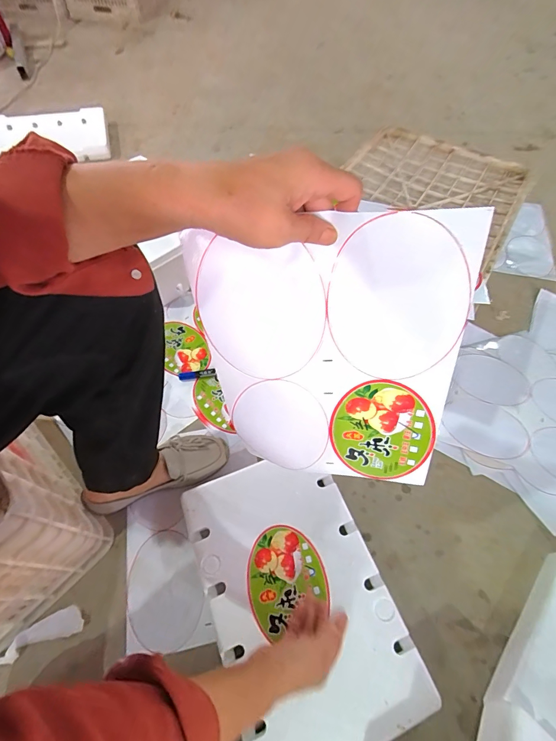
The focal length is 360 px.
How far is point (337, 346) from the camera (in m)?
0.366
